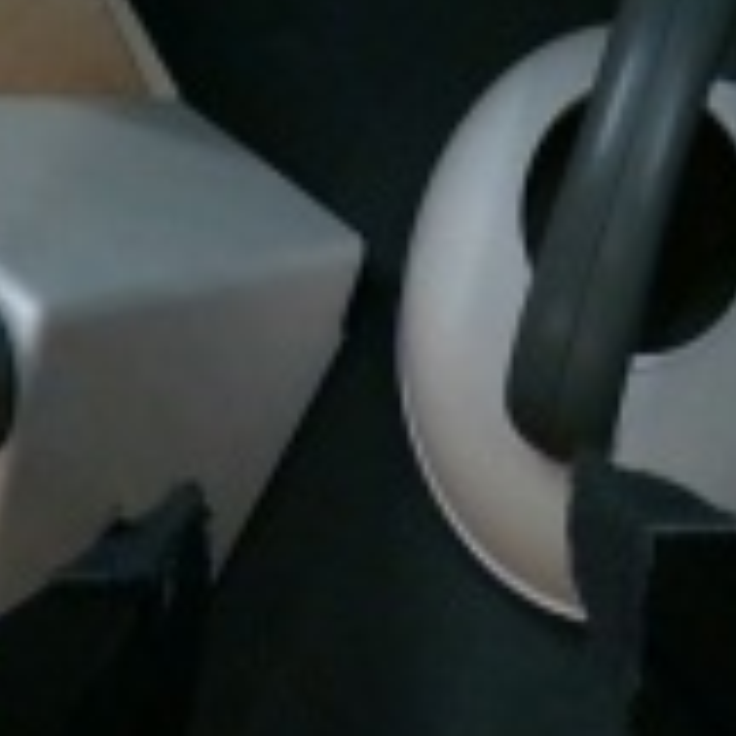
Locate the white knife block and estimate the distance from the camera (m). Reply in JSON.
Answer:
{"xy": [71, 262], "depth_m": 0.212}

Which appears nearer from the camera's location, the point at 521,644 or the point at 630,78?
the point at 630,78

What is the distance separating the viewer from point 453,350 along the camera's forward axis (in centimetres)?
26.6

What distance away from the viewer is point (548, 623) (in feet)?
0.975

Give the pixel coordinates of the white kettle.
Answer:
[637,330]

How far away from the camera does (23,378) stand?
0.640ft

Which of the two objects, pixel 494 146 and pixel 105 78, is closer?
pixel 494 146

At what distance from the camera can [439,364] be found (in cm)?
27.2

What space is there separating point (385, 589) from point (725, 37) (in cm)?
15.3

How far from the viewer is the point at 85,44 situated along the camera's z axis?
307mm

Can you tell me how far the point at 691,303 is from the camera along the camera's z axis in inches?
9.60

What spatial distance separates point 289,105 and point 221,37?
32 millimetres

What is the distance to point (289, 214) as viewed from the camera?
0.296m

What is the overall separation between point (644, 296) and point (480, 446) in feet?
0.226

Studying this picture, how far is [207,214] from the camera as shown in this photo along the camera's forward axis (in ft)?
0.877

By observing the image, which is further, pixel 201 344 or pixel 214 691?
pixel 214 691

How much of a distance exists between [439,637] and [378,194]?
0.105 meters

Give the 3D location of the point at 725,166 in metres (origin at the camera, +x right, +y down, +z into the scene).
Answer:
(0.083, -0.035, 0.252)

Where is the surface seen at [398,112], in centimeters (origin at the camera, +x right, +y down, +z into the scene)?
(1.0, -6.1, 34.3)
